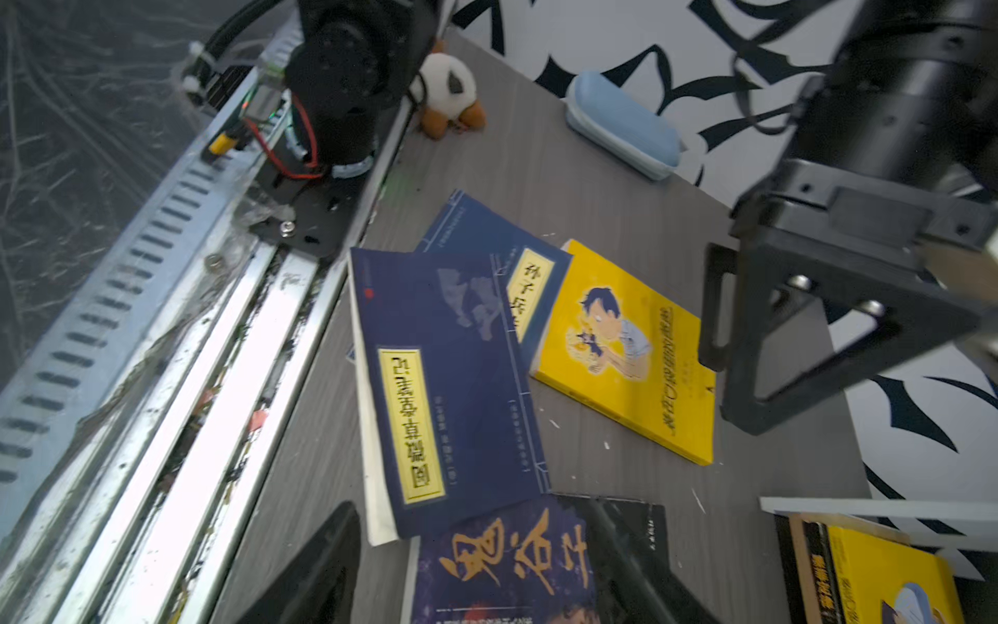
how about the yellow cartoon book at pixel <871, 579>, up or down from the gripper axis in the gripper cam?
Down.
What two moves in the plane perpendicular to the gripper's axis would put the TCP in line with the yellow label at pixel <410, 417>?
Left by 1.6 in and down by 2.7 in.
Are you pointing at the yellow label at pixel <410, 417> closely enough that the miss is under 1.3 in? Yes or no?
No.
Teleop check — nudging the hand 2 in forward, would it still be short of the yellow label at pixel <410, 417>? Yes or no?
Yes.
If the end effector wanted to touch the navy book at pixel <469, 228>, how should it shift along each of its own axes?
Left by 0.1 in, up by 0.4 in and forward by 10.3 in.
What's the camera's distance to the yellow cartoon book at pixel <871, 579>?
Roughly 12.1 in.
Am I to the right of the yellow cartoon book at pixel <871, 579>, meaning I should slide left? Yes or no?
No.
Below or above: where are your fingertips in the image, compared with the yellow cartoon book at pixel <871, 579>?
Above.
